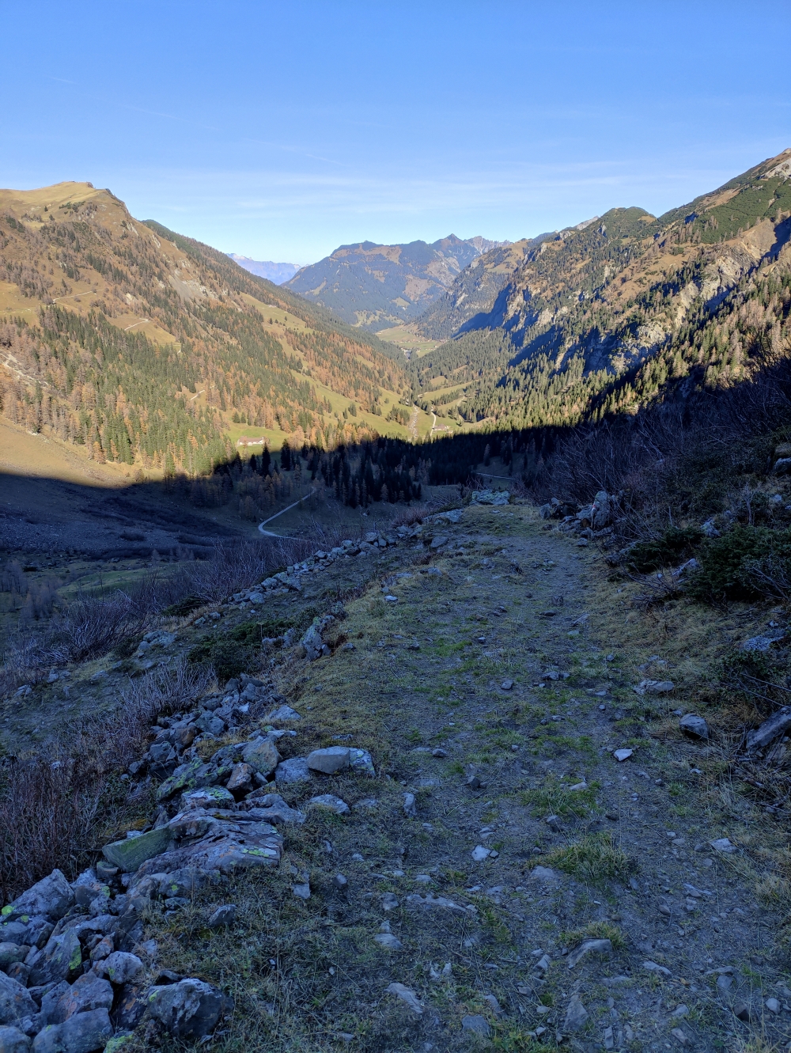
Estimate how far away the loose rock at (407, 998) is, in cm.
400.8
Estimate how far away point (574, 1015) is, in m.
3.856
